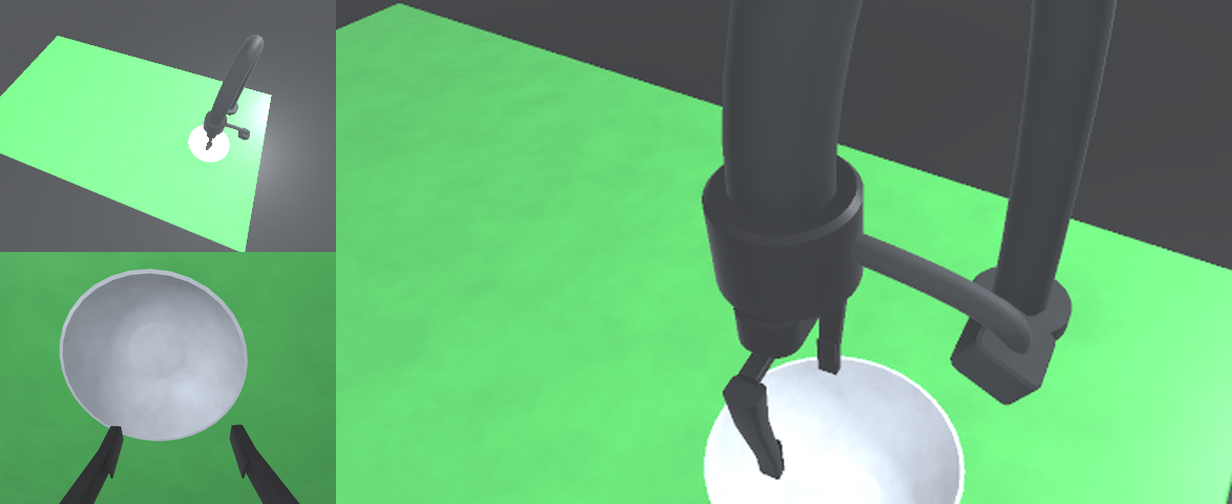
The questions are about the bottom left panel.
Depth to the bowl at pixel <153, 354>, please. 24.4 cm
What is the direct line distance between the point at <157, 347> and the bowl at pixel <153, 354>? 1.1 cm
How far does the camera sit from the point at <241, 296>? 21.2 cm
